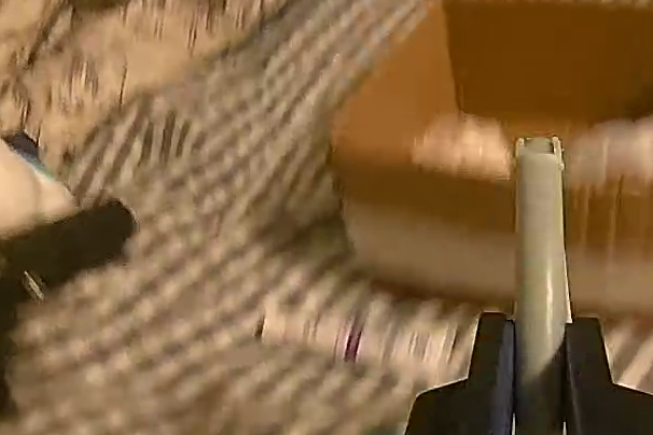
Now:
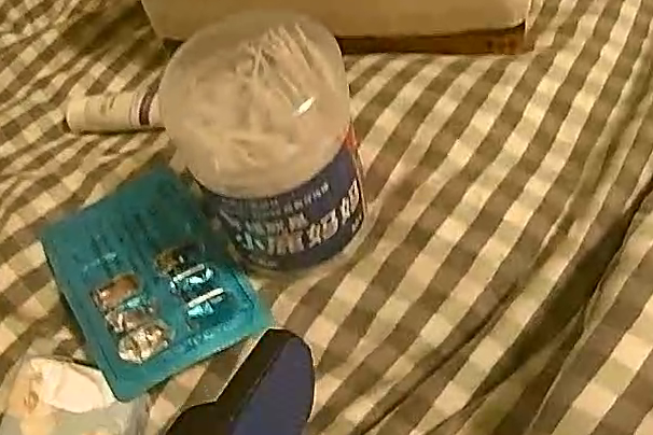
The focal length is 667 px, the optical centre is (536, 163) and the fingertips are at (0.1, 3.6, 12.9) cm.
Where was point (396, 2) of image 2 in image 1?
[622, 282]
